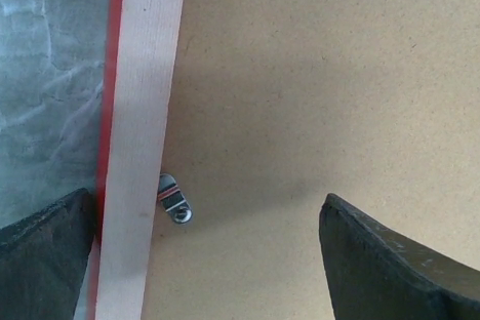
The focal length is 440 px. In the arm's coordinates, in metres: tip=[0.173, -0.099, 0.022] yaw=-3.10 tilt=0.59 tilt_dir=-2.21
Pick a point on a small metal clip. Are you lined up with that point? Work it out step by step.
Small metal clip: pixel (173, 198)
Going straight down, the gripper lands at: (194, 182)
Offset right in the image ≈ -0.008 m
Offset up in the image ≈ -0.005 m
Image right, in the arm's axes = (cos(yaw), sin(yaw)) = (cos(-3.10), sin(-3.10)) = (-0.999, -0.042)
Image up, in the arm's axes = (-sin(yaw), cos(yaw)) = (0.042, -0.999)
Move = offset right × image right + offset up × image up = -0.008 × (-0.999, -0.042) + (-0.005) × (0.042, -0.999) = (0.008, 0.005) m
Target = tip + move = (0.173, -0.099) + (0.008, 0.005) = (0.181, -0.094) m
Distance to move = √(0.008² + 0.005²) = 0.009 m
Lined up (within 0.02 m)? 0.009 < 0.02, so yes
